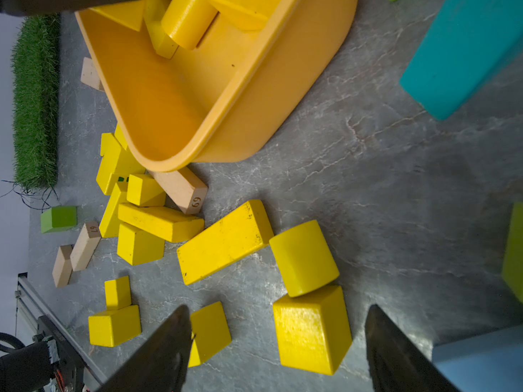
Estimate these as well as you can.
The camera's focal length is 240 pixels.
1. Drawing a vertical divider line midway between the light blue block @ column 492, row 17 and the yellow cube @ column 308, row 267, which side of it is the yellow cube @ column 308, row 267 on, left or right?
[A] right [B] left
[B] left
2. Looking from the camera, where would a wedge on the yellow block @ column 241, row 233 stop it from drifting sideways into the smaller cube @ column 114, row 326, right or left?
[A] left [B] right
[A] left
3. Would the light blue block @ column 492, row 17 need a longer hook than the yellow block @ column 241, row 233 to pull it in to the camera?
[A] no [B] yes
[A] no
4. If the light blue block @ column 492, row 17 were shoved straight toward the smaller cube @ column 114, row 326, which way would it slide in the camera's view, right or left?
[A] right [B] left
[B] left
